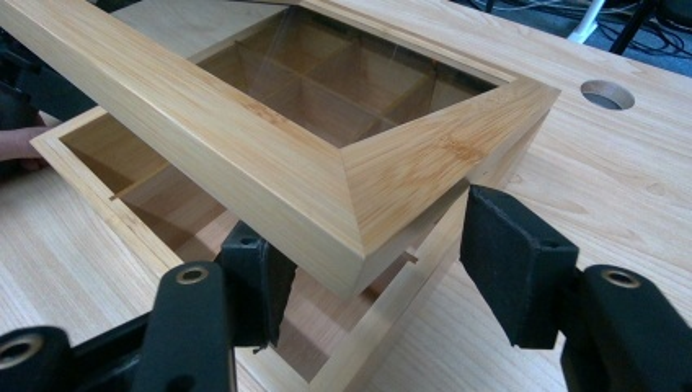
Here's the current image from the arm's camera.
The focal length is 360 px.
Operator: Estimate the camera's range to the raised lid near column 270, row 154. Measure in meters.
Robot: 0.083 m
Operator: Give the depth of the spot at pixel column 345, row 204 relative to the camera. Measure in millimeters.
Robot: 75 mm
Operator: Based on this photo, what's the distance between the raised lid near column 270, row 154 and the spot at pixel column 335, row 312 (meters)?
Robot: 0.157 m
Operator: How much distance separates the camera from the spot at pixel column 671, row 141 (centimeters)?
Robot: 31.4 cm
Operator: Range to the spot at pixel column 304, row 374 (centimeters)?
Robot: 19.7 cm
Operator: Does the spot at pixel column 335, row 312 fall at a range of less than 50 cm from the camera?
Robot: Yes
